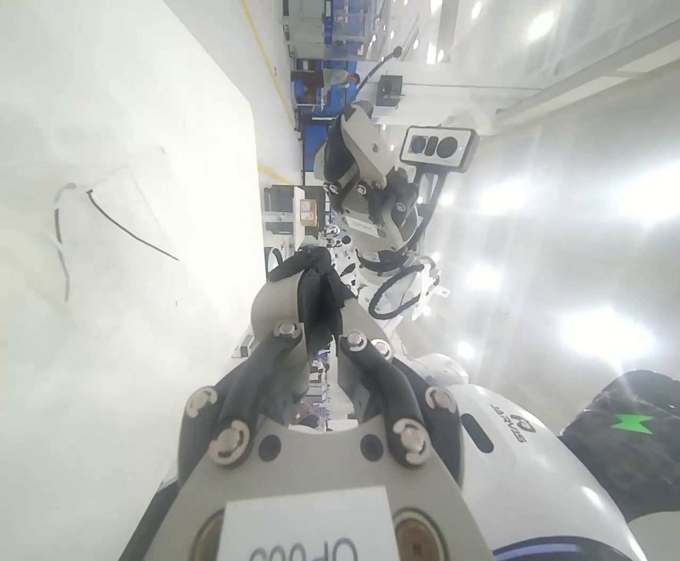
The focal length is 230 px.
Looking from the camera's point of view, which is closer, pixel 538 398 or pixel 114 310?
pixel 114 310

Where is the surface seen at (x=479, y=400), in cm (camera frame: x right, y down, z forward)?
(28.7, 23.0, 44.6)

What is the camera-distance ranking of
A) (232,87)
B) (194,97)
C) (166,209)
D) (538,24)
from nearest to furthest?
(166,209)
(194,97)
(232,87)
(538,24)

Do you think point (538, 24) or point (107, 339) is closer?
point (107, 339)

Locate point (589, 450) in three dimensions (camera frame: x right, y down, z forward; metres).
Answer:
(0.471, 0.308, 0.424)

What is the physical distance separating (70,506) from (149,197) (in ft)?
1.01

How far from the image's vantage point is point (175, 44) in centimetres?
33.7

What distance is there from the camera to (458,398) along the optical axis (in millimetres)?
474

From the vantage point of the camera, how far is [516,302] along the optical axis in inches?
156.46

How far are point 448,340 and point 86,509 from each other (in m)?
5.94

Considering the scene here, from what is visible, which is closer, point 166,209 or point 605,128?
point 166,209

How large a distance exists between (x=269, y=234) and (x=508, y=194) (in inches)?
161.56

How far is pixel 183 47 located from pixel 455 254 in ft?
18.42

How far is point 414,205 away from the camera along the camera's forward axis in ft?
0.62

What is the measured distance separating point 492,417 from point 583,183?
14.673ft

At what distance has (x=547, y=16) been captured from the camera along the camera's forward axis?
3.18 m

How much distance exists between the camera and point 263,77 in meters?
3.06

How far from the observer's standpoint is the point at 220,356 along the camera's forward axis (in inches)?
19.52

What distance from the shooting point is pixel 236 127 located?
0.56 metres

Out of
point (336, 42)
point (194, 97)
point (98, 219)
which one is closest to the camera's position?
point (98, 219)

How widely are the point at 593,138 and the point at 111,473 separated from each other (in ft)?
16.64

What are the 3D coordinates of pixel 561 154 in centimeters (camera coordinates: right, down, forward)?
(335.7, -177.4, 339.6)

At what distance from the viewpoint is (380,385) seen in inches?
2.92
